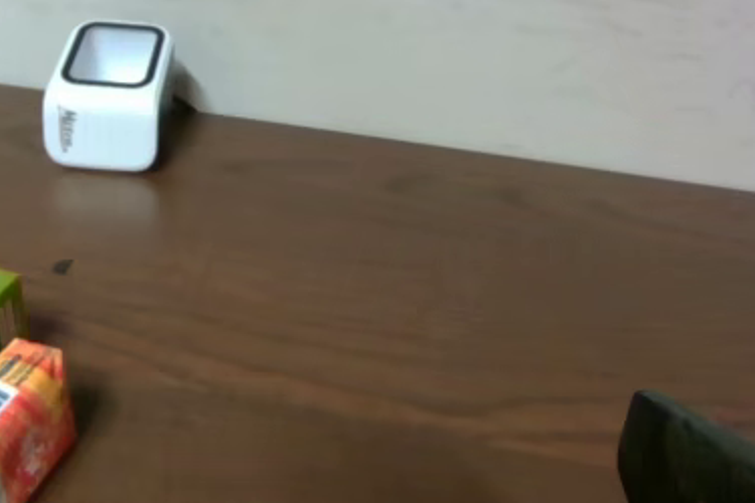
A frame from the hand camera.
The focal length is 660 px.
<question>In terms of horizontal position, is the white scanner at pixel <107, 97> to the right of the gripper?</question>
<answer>No.</answer>
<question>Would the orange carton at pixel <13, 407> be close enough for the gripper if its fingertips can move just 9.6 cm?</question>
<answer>No.</answer>
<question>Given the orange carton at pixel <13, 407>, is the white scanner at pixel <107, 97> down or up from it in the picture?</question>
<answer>Up.</answer>
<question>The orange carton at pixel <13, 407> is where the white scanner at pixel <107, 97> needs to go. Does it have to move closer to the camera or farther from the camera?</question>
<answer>Closer.</answer>
